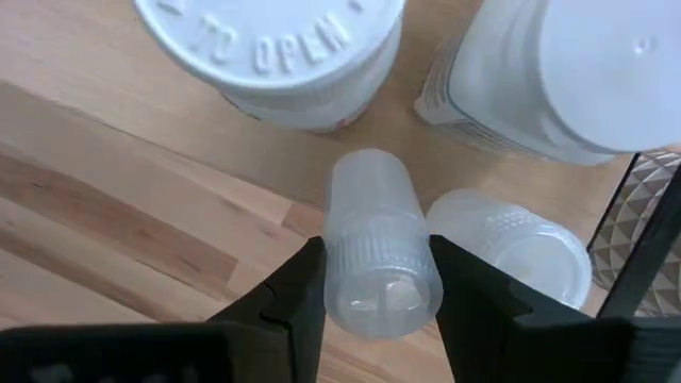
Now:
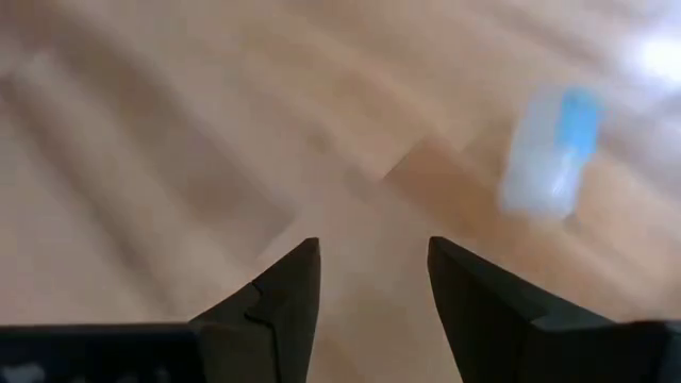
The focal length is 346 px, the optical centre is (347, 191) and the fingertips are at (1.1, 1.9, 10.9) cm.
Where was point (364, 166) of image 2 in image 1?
[268, 222]
